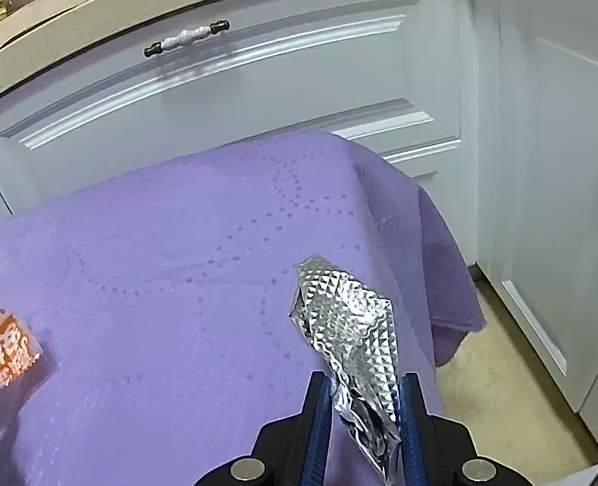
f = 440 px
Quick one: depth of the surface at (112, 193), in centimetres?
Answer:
about 35.0 centimetres
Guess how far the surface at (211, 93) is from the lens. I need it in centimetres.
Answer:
about 59.0 centimetres
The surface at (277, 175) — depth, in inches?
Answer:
about 11.8 inches
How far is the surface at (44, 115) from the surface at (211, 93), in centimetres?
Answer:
about 26.1 centimetres
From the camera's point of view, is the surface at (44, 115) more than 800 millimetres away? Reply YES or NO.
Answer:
NO
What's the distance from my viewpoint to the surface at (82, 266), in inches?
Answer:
about 10.8 inches
